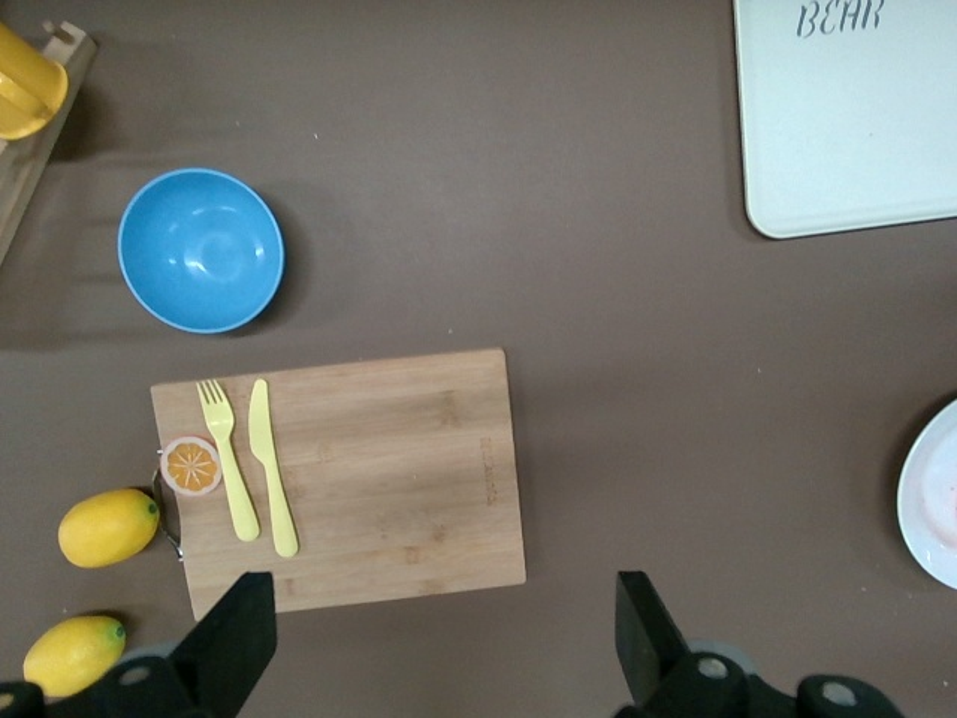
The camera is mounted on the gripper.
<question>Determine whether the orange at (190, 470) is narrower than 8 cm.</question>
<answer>yes</answer>
